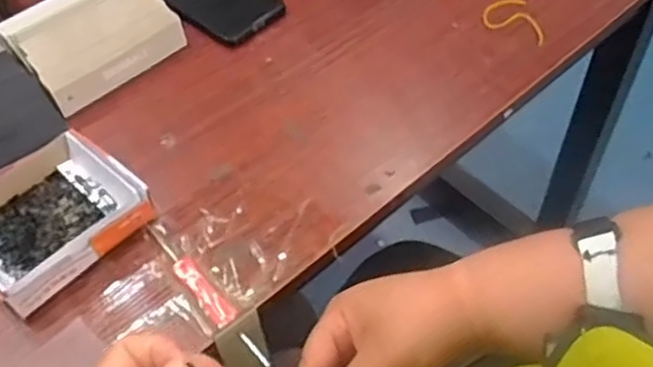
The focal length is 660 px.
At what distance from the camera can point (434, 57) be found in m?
0.607

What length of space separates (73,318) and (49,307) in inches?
0.80

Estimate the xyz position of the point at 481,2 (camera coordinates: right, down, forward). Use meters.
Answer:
(0.159, -0.185, 0.650)

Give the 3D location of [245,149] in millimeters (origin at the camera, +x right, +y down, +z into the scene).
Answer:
(-64, -29, 558)

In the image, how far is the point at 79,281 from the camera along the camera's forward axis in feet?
1.626

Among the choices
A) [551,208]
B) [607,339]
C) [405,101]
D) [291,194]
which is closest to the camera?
[607,339]

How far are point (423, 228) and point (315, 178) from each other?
0.870 meters

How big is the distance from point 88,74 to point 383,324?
354 mm

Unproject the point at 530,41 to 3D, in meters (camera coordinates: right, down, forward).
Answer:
(0.195, -0.136, 0.605)

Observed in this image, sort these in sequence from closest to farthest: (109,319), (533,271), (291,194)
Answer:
(533,271), (109,319), (291,194)

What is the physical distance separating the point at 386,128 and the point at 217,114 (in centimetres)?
14.7

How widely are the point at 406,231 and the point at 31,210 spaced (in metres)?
0.919

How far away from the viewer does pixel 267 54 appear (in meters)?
0.629

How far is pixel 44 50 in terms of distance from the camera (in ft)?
1.986

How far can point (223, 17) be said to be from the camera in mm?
652

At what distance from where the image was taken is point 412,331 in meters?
0.390

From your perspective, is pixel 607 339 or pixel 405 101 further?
pixel 405 101

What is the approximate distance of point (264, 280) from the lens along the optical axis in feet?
1.562

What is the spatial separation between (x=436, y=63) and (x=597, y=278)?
0.291 meters

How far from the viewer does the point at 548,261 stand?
384mm

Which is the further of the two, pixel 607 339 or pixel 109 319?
pixel 109 319

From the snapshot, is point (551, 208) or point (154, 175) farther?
point (551, 208)

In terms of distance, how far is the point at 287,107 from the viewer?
1.901 feet
